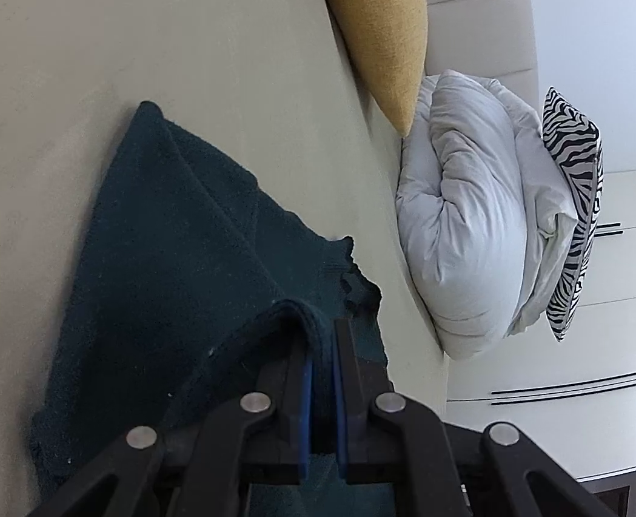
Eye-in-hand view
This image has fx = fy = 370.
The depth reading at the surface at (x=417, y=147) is 29.6 inches.
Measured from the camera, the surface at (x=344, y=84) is 16.0 inches away.
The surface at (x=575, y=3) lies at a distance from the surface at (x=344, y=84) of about 68.7 inches.
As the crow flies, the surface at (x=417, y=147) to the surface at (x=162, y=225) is 27.8 inches.
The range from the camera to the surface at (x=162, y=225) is 5.6 inches.
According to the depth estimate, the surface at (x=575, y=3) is 45.5 inches from the camera.
